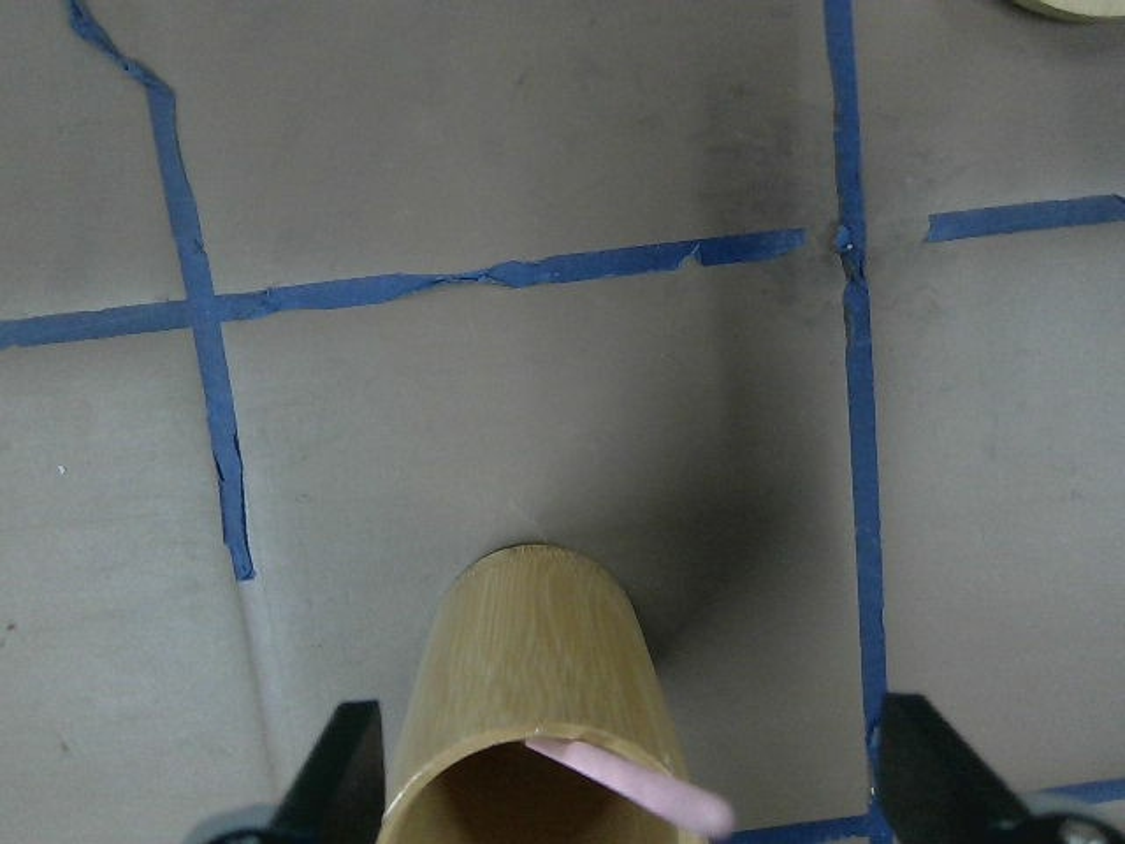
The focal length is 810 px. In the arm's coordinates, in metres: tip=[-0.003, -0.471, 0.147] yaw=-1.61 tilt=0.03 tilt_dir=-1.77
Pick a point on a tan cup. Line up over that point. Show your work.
Tan cup: pixel (537, 651)
Spot straight below the gripper: (587, 536)
Gap right in the picture ≈ -0.019 m
Gap up in the picture ≈ -0.010 m
Picture right, in the arm's axes = (cos(yaw), sin(yaw)) = (cos(-1.61), sin(-1.61)) = (-0.039, -0.999)
Picture up, in the arm's axes = (-sin(yaw), cos(yaw)) = (0.999, -0.039)
Move = gap right * picture right + gap up * picture up = -0.019 * (-0.039, -0.999) + (-0.010) * (0.999, -0.039) = (-0.009, 0.019) m
New position = tip + move = (-0.003, -0.471) + (-0.009, 0.019) = (-0.012, -0.452) m
Distance to move = sqrt((-0.009)^2 + 0.019^2) = 0.021 m
Lined up already (within 0.02 m)? 0.021 >= 0.02, so no
